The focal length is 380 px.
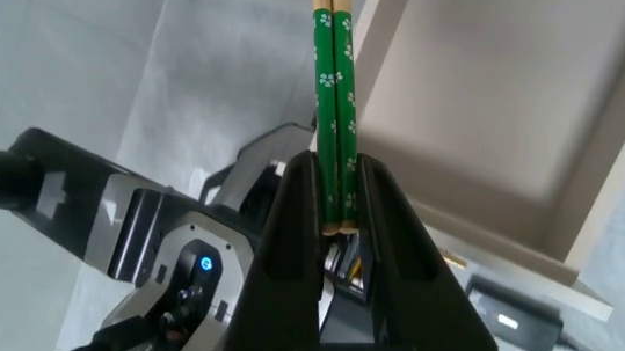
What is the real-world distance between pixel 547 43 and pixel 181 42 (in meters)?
1.040

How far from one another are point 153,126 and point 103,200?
0.853 metres

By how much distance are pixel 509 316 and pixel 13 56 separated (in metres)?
1.361

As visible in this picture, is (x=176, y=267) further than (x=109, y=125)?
No

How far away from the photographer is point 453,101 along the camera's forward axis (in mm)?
597

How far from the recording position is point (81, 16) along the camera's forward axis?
3.427 ft

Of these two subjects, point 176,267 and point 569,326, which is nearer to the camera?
point 176,267

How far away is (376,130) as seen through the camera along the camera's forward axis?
0.639 metres

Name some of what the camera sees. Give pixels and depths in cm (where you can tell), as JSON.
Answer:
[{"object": "drawer", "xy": [495, 105], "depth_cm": 57.7}, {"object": "chopsticks", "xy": [333, 95]}]

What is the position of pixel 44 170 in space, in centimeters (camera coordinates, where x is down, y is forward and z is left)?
(-0.7, 54.8, 39.3)

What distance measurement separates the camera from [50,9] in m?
0.971

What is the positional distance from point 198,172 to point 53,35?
54.3 cm

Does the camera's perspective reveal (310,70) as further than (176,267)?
Yes

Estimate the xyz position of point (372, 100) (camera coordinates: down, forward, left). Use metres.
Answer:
(-0.126, 0.636, -0.099)

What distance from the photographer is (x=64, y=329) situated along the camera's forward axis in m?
1.526

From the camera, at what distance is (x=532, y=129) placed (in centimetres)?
56.1

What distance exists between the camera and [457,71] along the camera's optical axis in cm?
59.4

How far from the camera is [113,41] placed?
3.802 ft
